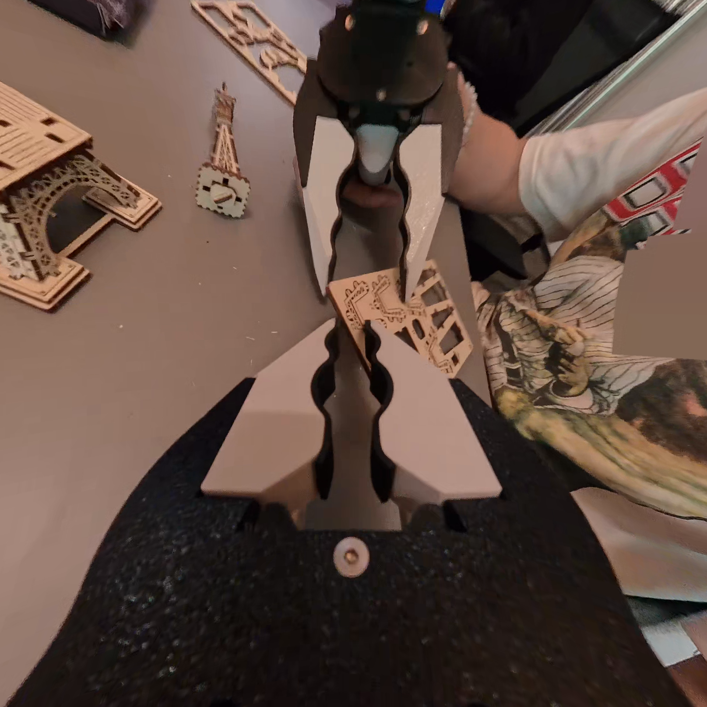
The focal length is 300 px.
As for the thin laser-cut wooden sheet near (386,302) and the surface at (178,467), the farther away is the thin laser-cut wooden sheet near (386,302).
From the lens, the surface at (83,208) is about fifteen centimetres away.
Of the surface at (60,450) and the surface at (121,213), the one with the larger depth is the surface at (121,213).
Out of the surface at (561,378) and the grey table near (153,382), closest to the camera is the grey table near (153,382).
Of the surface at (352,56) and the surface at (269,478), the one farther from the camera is the surface at (352,56).
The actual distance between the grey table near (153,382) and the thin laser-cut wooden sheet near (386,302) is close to thirteen centimetres.
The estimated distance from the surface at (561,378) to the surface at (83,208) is thirty-seven centimetres.
